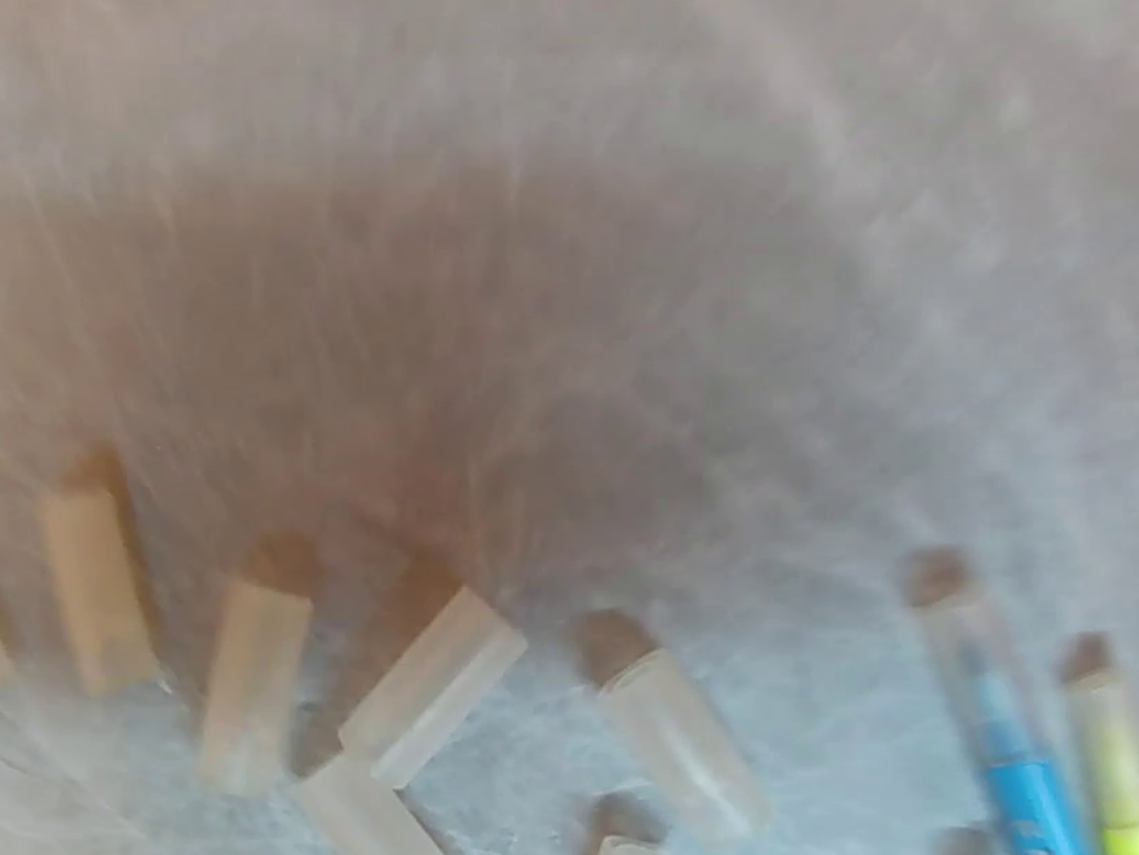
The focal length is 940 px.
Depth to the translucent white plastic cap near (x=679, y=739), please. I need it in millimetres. 174 mm
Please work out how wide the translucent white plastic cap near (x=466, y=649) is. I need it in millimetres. 16 mm
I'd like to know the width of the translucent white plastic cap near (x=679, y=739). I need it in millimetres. 17 mm
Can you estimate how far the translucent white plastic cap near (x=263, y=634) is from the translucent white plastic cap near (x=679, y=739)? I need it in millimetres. 79 mm
